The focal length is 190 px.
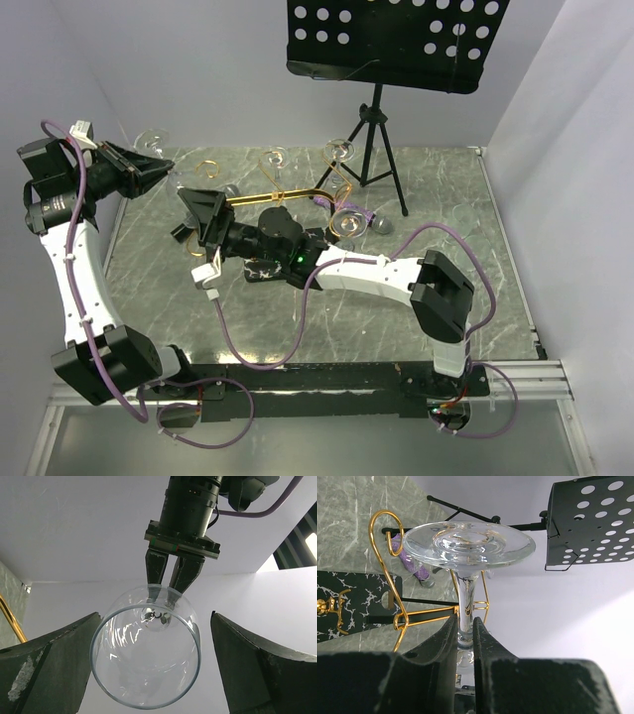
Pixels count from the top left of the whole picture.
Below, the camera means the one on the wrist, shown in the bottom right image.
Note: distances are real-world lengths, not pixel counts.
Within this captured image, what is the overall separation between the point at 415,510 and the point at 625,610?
958 millimetres

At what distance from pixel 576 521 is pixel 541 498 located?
13.19 inches

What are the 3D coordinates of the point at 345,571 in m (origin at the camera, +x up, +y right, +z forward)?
(0.056, -0.295, 0.439)

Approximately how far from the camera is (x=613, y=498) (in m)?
0.37

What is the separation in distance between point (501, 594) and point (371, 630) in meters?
0.66

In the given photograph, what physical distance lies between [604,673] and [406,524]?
102.5 cm

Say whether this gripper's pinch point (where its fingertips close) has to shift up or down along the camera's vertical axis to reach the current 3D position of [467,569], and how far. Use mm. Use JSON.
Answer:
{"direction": "up", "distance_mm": 34}

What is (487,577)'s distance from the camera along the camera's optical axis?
1.05m

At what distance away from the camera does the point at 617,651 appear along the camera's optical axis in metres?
0.85

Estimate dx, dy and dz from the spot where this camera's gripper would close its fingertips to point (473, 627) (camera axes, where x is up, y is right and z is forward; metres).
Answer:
(-0.001, 0.005, -0.034)

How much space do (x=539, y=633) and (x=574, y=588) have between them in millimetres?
270

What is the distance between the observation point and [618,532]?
18.87 inches

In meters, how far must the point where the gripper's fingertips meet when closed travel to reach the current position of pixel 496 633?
0.90

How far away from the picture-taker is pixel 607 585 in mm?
871

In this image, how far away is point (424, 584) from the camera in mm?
697

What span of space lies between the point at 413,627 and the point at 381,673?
680 mm

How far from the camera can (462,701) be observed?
0.27 metres

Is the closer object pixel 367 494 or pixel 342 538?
pixel 342 538

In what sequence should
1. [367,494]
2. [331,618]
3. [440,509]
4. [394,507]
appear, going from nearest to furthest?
[331,618], [367,494], [394,507], [440,509]

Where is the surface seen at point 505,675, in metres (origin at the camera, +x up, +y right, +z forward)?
(-0.013, 0.005, 0.032)

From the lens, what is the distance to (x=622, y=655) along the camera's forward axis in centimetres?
84.7

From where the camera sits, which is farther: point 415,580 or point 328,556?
point 415,580

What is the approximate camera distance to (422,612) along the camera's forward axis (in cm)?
27.8

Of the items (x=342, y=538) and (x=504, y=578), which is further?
(x=504, y=578)

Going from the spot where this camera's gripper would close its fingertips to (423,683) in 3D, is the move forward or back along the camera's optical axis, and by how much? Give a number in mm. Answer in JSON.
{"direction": "back", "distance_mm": 98}

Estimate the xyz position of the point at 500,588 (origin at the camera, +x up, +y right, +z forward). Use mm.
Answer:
(42, 137, 1023)

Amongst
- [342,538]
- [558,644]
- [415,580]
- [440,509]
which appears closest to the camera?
[342,538]
